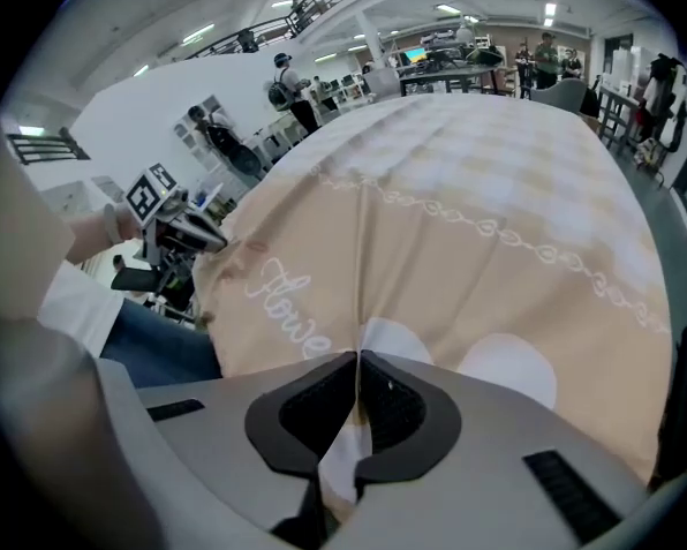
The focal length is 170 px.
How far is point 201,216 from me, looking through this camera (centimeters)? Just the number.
26.7
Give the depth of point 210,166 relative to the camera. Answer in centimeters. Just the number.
239.8
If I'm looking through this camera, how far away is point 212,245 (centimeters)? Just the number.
26.1
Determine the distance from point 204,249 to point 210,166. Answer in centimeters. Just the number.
356.4
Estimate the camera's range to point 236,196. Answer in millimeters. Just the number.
2953
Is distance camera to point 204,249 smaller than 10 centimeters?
No.
